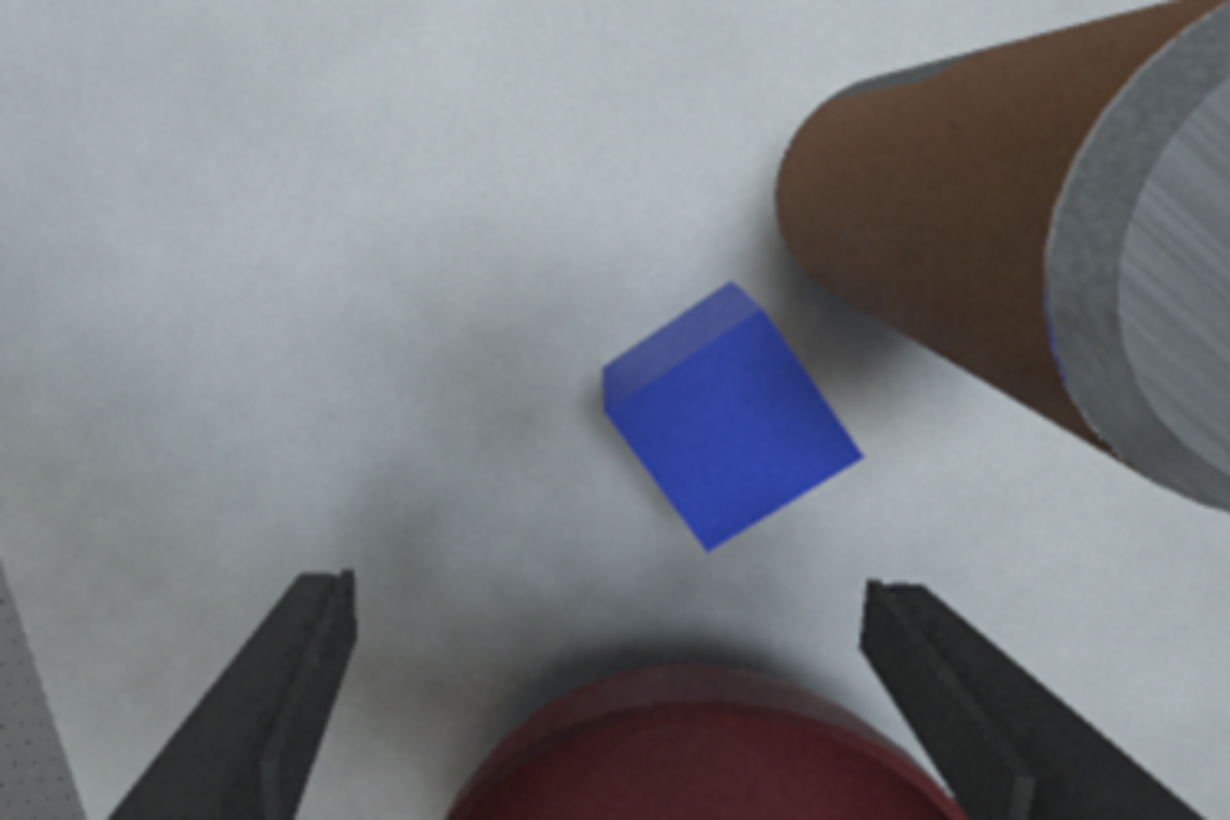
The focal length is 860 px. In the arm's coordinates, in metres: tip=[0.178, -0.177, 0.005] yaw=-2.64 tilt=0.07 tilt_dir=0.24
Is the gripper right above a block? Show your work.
Block: at (726, 418)
Going straight down, the gripper lands at: (599, 410)
Gap right in the image ≈ 0.025 m
Gap up in the image ≈ 0.011 m
Image right, in the arm's axes = (cos(yaw), sin(yaw)) = (cos(-2.64), sin(-2.64)) = (-0.877, -0.481)
Image up, in the arm's axes = (-sin(yaw), cos(yaw)) = (0.481, -0.877)
Move = gap right × image right + gap up × image up = 0.025 × (-0.877, -0.481) + 0.011 × (0.481, -0.877) = (-0.017, -0.022) m
Target = tip + move = (0.178, -0.177) + (-0.017, -0.022) = (0.161, -0.199) m
Distance to move = √((-0.017)² + (-0.022)²) = 0.028 m
Lined up (within 0.02 m)? 0.028 ≥ 0.02, so no
